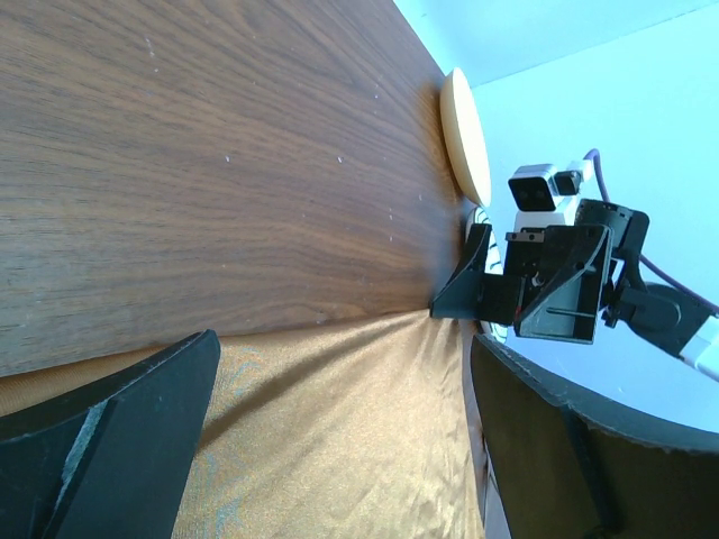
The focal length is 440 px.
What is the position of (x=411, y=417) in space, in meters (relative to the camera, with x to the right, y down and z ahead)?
(0.033, 0.107, 0.324)

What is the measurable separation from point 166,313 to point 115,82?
8.0 centimetres

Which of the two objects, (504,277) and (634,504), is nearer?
(634,504)

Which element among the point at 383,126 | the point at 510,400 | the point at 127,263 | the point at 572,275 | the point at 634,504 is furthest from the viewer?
the point at 383,126

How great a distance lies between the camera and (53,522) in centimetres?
7.0

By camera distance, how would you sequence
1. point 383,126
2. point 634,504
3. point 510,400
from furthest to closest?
point 383,126 > point 510,400 > point 634,504

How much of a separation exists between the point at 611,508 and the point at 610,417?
2.0cm

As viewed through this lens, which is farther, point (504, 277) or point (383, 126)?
point (504, 277)

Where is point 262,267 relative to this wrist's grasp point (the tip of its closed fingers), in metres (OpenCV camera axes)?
(-0.040, -0.027, 0.052)

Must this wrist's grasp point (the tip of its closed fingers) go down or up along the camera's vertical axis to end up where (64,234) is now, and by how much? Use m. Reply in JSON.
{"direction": "up", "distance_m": 0.036}

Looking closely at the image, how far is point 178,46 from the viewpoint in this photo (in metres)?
0.174

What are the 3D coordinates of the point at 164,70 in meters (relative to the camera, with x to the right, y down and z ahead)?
(-0.077, -0.078, 0.166)

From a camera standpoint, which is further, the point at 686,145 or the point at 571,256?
the point at 686,145

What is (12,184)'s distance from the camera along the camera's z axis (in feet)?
0.372

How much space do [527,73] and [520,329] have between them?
0.614m

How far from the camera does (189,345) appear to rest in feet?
0.423

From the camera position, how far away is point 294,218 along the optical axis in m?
0.230

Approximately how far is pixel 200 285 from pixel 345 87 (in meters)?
0.211

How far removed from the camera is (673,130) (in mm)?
673

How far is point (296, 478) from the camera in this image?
19.6 centimetres

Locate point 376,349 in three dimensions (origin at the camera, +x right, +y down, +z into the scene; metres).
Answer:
(0.007, 0.051, 0.292)

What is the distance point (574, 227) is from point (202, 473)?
13.92 inches

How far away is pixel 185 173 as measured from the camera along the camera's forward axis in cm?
16.7

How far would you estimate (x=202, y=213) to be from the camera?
0.564 ft

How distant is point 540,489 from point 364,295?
20.4 cm

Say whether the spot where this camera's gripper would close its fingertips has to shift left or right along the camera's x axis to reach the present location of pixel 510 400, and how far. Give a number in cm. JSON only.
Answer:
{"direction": "right", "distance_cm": 4.4}

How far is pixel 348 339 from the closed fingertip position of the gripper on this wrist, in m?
0.113
